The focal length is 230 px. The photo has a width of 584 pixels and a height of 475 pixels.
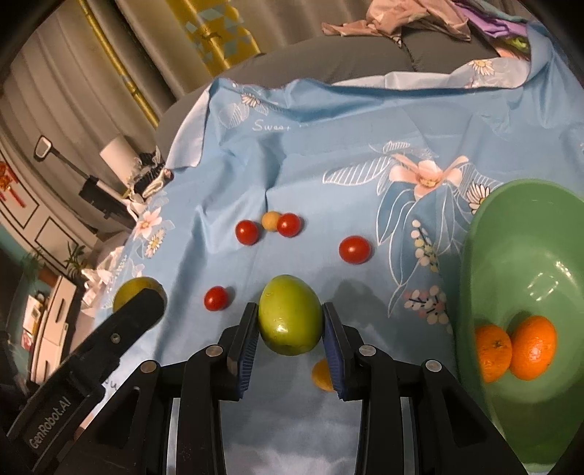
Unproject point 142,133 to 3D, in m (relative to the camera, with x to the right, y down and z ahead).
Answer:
(-0.805, -0.633, 0.904)

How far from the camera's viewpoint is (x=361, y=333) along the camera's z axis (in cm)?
16.6

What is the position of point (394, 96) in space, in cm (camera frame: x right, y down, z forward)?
(22.5, -33.7, 37.1)

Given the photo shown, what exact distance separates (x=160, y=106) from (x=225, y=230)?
94.1 cm

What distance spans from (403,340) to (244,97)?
562mm

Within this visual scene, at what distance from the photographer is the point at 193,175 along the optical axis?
522 mm

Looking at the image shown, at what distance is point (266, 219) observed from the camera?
270mm

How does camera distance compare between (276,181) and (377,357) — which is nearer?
(377,357)

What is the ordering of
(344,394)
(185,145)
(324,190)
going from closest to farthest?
(344,394) → (324,190) → (185,145)

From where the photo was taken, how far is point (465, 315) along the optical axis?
3.13 inches

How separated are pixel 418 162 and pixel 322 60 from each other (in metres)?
0.358

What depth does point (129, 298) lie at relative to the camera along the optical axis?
0.103m

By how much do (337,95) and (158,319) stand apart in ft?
1.658

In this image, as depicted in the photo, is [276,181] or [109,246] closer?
[276,181]

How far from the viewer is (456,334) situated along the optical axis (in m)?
0.104

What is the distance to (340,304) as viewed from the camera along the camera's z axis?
190mm

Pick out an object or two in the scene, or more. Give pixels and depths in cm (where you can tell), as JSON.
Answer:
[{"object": "small yellow fruit", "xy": [270, 220], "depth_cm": 26.6}, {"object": "small orange fruit", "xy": [321, 374], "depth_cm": 14.3}, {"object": "green bowl", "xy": [485, 255]}, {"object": "green mango", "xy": [289, 315], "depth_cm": 9.7}]

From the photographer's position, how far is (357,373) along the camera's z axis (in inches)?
2.75
